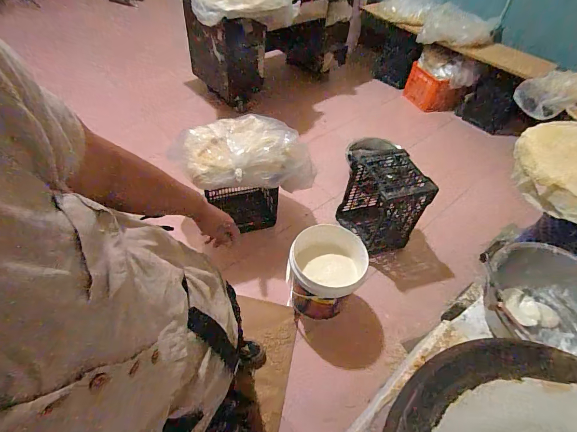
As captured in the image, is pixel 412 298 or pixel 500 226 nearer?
pixel 412 298

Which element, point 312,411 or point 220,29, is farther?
point 220,29

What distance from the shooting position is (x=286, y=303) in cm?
151.2

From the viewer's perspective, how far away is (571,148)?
3.693 ft

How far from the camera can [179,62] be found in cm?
254.8

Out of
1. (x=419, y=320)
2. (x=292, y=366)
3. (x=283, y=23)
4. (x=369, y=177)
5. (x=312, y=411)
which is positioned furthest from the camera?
(x=283, y=23)

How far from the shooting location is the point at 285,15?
201.8 cm

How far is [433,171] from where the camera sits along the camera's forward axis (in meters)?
2.352

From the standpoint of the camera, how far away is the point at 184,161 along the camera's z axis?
1.351 m

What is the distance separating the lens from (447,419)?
1.542 ft

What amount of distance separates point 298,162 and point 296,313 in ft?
2.252

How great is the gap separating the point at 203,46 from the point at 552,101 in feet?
7.889

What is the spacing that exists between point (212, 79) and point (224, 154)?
4.989ft

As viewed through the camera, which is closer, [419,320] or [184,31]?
[419,320]

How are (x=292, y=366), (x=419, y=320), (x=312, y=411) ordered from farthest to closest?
(x=419, y=320)
(x=292, y=366)
(x=312, y=411)

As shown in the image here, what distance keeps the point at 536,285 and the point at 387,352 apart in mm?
658

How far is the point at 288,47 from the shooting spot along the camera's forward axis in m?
2.612

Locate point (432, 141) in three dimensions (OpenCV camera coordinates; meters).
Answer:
(1.171, -0.612, 2.632)

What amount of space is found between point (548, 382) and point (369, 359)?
887 millimetres

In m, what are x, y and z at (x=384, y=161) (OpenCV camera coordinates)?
(0.496, -0.281, 1.672)

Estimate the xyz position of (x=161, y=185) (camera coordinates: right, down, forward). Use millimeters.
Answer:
(-207, -49, 525)

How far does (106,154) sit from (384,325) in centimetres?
141.8

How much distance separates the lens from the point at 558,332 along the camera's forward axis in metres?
0.908
